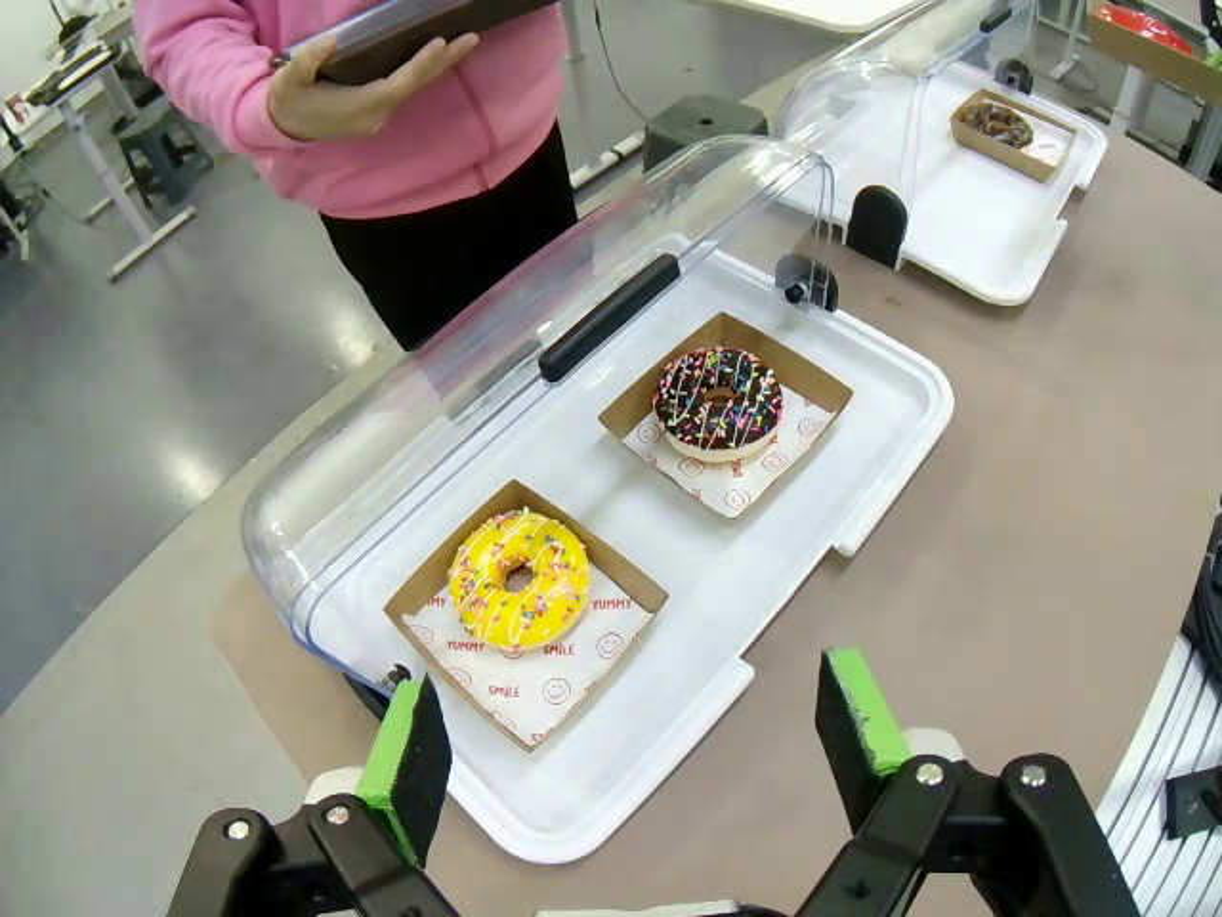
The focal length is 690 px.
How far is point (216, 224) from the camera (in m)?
2.41
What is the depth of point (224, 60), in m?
0.42
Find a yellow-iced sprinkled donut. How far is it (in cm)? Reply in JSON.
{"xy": [520, 539], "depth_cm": 44.8}
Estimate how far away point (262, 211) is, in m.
2.40
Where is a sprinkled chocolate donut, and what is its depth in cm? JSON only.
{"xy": [718, 400], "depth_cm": 48.5}
